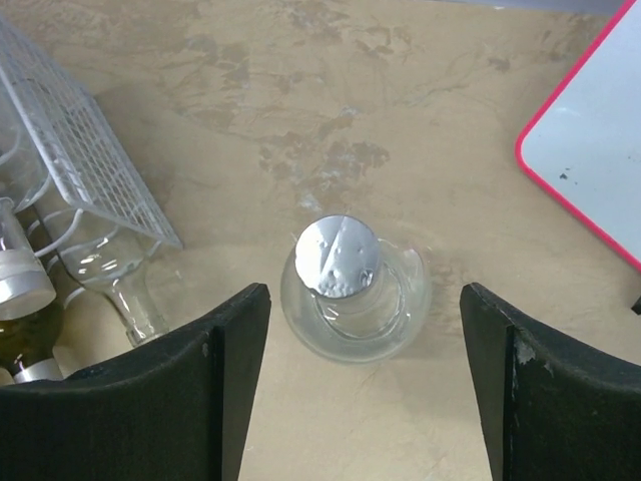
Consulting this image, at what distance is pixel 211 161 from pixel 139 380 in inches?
15.43

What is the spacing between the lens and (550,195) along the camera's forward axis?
0.385 metres

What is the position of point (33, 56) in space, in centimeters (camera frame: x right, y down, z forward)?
(-23.1, -14.9, 38.1)

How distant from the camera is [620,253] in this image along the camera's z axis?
343 mm

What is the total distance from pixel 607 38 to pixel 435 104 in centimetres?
15.9

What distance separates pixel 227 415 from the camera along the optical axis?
109 millimetres

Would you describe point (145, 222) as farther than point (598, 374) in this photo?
Yes

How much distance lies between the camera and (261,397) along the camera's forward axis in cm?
38.3

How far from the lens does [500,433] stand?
0.345 feet

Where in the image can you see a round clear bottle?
(340, 257)

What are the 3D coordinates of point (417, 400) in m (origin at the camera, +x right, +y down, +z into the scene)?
(0.083, 0.137, 0.362)

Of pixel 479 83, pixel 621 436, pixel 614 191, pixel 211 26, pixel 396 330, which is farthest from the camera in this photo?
pixel 211 26

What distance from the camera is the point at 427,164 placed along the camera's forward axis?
1.347 ft

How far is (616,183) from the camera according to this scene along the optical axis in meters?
0.326

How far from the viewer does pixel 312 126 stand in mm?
437

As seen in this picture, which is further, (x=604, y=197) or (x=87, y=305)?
(x=87, y=305)

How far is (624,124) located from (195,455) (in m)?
0.363

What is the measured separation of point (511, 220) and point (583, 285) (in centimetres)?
8.5
